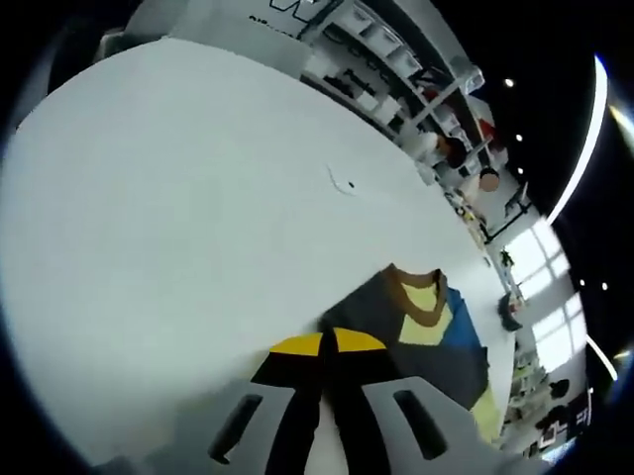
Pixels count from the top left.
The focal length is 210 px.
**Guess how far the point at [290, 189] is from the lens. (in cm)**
19.1 cm

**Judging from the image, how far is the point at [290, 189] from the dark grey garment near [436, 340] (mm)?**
224 mm

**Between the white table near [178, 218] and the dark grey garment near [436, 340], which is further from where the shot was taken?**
the dark grey garment

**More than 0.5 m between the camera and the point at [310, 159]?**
nope

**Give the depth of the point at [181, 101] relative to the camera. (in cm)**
16.4 cm

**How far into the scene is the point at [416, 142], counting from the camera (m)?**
1.398 m

